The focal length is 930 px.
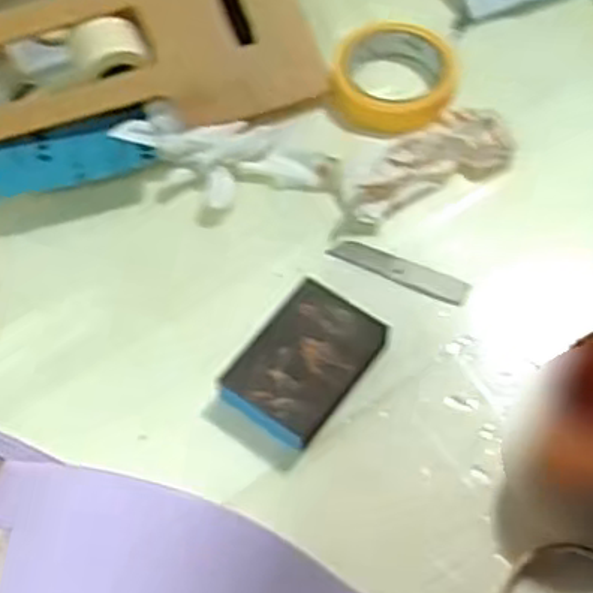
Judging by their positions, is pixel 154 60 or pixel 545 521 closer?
pixel 545 521

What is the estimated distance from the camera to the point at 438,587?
1.838 ft

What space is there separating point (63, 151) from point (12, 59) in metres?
0.107

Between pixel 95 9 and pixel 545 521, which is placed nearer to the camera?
pixel 545 521

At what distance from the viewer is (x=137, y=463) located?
23.13 inches

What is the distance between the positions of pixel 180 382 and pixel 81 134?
0.752 feet

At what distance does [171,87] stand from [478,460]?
0.366m

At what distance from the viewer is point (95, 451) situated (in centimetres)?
59.4

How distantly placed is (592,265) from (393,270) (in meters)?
0.161

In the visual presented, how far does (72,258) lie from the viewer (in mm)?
681

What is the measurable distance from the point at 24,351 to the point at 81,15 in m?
0.273

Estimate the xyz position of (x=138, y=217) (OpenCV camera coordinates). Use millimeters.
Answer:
(-117, -59, 697)

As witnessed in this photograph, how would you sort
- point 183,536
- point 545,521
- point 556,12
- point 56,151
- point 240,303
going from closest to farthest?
point 183,536
point 545,521
point 240,303
point 56,151
point 556,12

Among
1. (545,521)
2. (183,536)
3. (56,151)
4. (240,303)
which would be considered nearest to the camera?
(183,536)

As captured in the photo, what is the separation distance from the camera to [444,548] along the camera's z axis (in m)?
0.567

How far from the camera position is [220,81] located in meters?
0.726

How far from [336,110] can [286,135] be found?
0.050 meters

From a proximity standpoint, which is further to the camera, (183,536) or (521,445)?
(521,445)

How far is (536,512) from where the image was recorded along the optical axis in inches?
22.79

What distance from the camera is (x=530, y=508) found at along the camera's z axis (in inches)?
22.87

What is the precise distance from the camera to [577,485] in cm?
56.6

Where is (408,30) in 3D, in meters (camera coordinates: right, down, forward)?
(0.091, -0.216, 0.750)

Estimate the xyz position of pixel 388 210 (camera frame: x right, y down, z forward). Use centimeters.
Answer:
(6.8, -6.3, 68.0)
